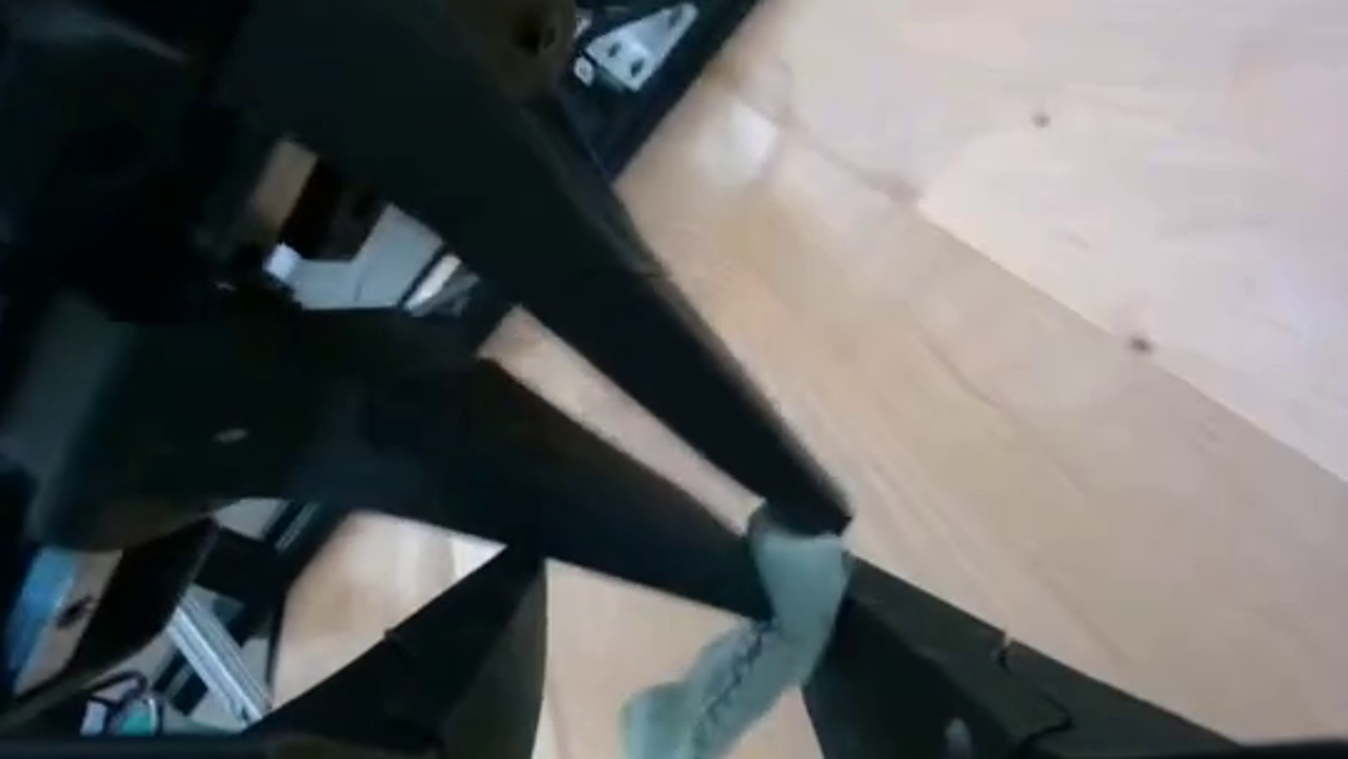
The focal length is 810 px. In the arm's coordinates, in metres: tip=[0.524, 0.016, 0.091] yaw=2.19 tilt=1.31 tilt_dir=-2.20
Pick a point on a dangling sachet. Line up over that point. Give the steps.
Dangling sachet: at (745, 652)
Where the gripper would land: (663, 568)
Gap right in the picture ≈ 0.012 m
Gap up in the picture ≈ -0.018 m
Picture right, in the arm's axes = (cos(yaw), sin(yaw)) = (cos(2.19), sin(2.19)) = (-0.580, 0.814)
Picture up, in the arm's axes = (-sin(yaw), cos(yaw)) = (-0.814, -0.580)
Move = gap right * picture right + gap up * picture up = 0.012 * (-0.580, 0.814) + (-0.018) * (-0.814, -0.580) = (0.008, 0.020) m
Target = tip + move = (0.524, 0.016) + (0.008, 0.020) = (0.532, 0.036) m
Distance to move = sqrt(0.008^2 + 0.020^2) = 0.022 m
Already lined up (within 0.02 m)? 0.022 >= 0.02, so no
